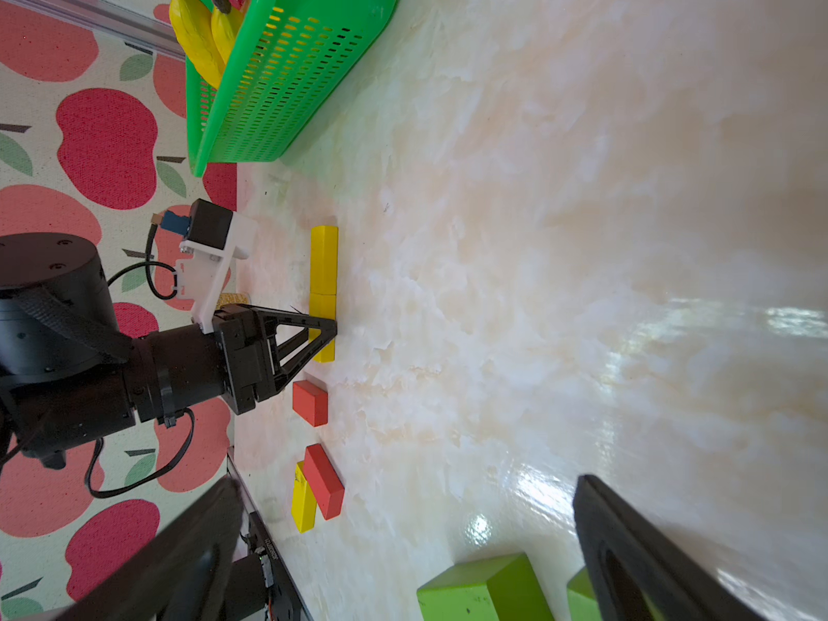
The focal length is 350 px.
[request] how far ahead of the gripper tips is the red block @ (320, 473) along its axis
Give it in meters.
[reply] 0.166 meters.
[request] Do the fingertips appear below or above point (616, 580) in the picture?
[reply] Above.
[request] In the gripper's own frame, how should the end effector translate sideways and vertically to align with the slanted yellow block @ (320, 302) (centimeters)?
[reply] Left by 7.9 centimeters and down by 6.0 centimeters.
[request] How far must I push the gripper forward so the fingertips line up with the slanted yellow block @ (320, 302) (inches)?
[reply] 9.1 inches.
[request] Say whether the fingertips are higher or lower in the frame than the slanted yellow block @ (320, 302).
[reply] Lower.
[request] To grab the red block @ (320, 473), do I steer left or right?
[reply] Left.
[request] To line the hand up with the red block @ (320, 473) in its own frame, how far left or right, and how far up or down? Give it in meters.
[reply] Left by 0.079 meters and down by 0.197 meters.
